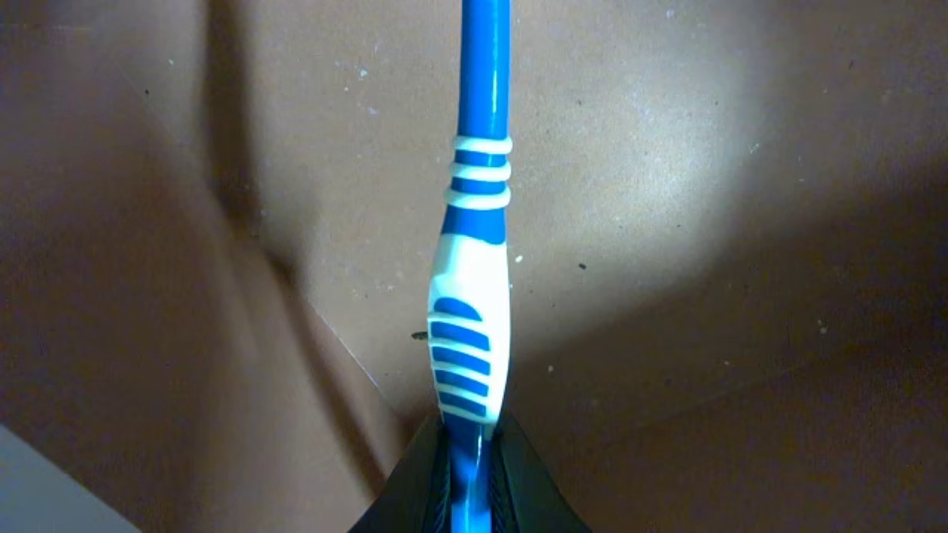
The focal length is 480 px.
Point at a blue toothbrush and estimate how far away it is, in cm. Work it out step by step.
Position in the image: (468, 296)
Endpoints: (435, 265), (507, 266)
Apparent span = sqrt((507 - 435)^2 + (266 - 265)^2) = 72 px
Actual span ≈ 1.2 cm
Depth = focal length * actual span / apparent span = 480 * 1.2 / 72 = 8.0 cm
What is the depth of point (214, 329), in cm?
11.4
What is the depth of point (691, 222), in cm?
13.7
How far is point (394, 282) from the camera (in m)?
0.148
